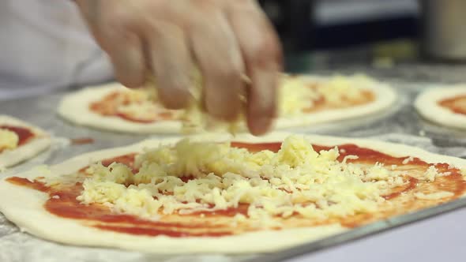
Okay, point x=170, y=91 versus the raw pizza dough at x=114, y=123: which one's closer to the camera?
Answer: point x=170, y=91
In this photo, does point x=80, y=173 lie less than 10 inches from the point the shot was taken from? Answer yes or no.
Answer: no
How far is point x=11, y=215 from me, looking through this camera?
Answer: 27.8 inches
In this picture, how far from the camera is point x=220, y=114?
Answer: 26.3 inches
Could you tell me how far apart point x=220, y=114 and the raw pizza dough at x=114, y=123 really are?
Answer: 11.1 inches
